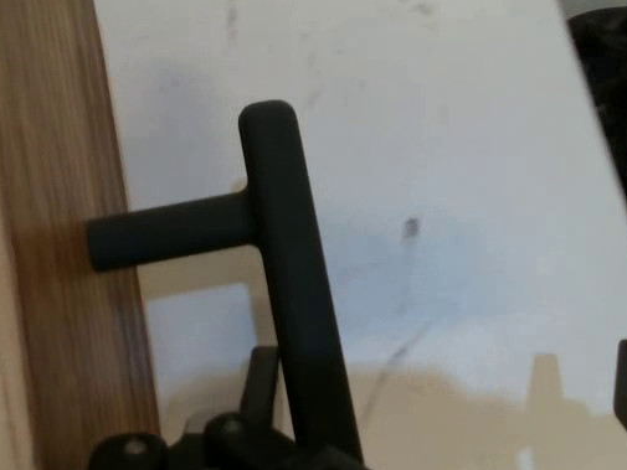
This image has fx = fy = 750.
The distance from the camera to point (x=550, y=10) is 264 millimeters.
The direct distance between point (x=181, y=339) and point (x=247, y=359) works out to 23 millimeters.
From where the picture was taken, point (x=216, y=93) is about 259 millimeters away.
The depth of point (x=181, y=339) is 247 millimeters.
